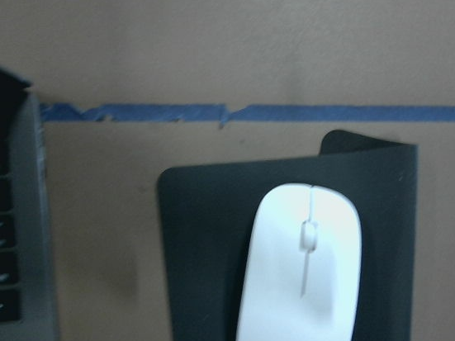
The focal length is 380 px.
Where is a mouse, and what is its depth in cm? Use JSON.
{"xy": [303, 262], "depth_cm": 19.5}
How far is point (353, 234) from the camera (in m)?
0.201
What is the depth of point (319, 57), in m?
0.224
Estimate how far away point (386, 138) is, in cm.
22.7
